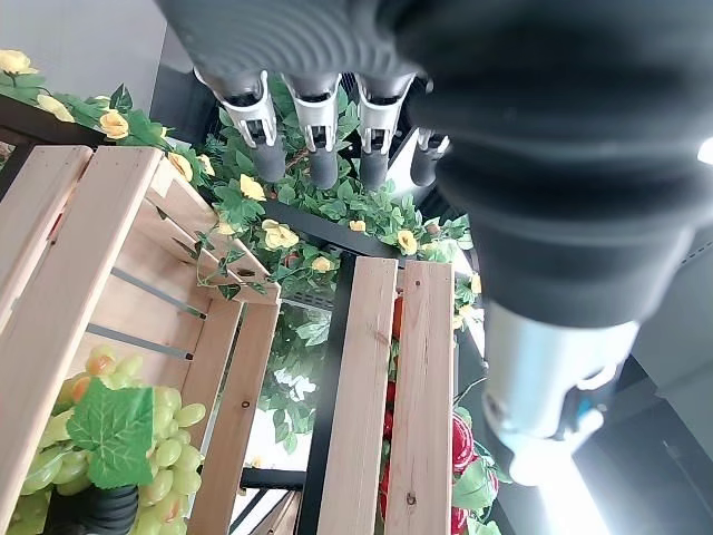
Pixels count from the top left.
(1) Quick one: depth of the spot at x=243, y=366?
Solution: approx. 513 millimetres
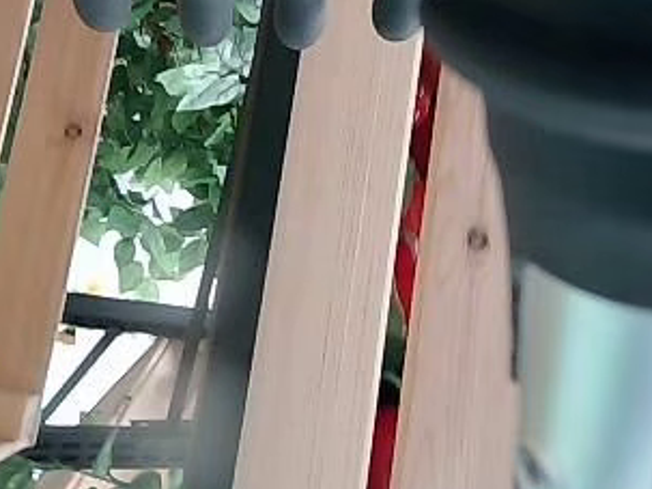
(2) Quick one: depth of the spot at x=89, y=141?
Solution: approx. 478 millimetres
